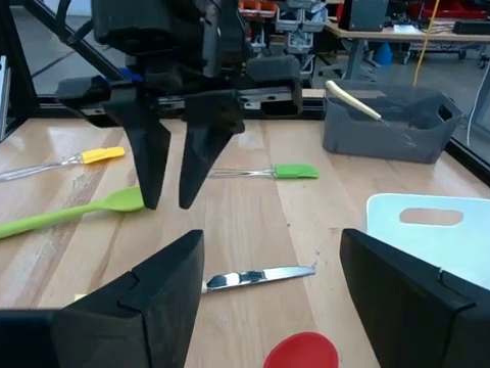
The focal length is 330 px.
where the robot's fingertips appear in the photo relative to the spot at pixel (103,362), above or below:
above
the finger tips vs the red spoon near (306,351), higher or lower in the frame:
higher
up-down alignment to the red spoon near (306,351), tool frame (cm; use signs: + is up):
-14.2
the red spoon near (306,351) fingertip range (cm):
17.2
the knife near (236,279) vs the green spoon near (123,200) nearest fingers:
knife
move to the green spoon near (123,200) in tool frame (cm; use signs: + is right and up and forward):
(-14.8, -9.5, 25.9)
